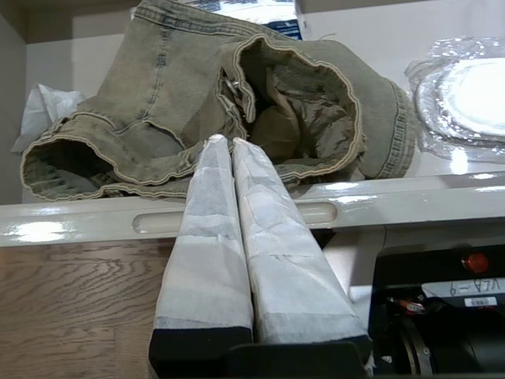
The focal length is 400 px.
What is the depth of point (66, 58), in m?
0.503
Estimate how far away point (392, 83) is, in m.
0.408
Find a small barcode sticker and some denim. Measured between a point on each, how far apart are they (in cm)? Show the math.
Small barcode sticker: at (473, 301), depth ≈ 54.8 cm
Denim: at (104, 148), depth ≈ 31.9 cm
Difference in the image plane ≈ 49.8 cm
Depth difference = 54.8 − 31.9 = 22.9 cm
Total distance = √(difference in the image plane² + depth difference²) = √(49.8² + 22.9²) = 54.8 cm
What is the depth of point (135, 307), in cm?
82.3
